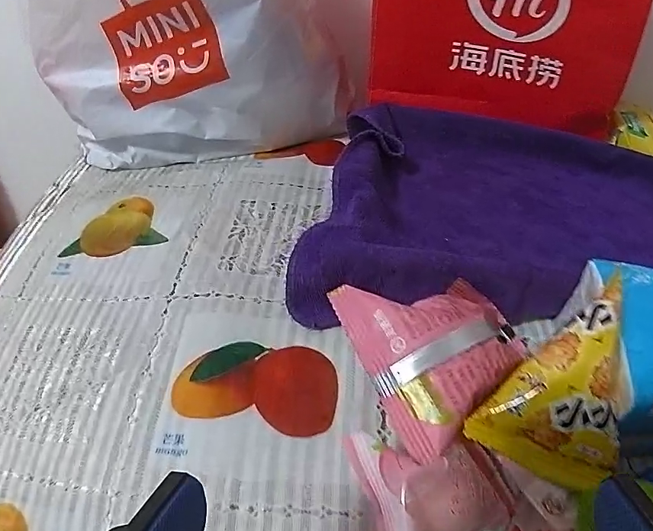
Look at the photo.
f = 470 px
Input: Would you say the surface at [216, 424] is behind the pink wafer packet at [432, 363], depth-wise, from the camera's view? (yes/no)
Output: yes
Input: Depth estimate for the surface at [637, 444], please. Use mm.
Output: 165 mm
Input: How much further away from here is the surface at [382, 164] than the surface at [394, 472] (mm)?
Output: 191 mm
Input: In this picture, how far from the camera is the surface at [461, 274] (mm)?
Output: 236 mm
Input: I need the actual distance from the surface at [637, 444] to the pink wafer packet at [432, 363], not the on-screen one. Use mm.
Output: 105 mm
